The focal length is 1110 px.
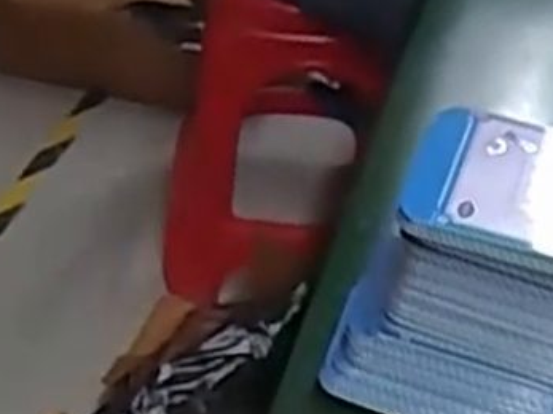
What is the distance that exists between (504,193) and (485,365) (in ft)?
0.263

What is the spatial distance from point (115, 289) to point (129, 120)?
40.4 cm

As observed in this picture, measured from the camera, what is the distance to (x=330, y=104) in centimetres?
158.2

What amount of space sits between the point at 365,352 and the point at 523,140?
0.113m

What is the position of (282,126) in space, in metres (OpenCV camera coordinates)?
(0.011, -0.129, 1.773)

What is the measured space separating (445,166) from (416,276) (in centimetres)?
4.6

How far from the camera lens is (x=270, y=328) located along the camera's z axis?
0.813 m

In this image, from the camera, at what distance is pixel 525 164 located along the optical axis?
1.478ft

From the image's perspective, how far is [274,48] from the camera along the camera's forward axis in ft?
4.335

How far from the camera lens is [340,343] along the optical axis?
0.497 metres

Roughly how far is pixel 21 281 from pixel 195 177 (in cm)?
28.1

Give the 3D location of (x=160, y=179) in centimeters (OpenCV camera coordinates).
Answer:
(-16.5, -4.0, 159.3)

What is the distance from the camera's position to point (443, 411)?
48.7cm

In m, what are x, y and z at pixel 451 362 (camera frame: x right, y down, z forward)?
(0.075, 0.066, 0.475)

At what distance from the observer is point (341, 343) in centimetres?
49.5

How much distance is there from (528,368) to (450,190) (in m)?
0.087

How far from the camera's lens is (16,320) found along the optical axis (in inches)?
56.97

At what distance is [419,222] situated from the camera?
42.6 cm
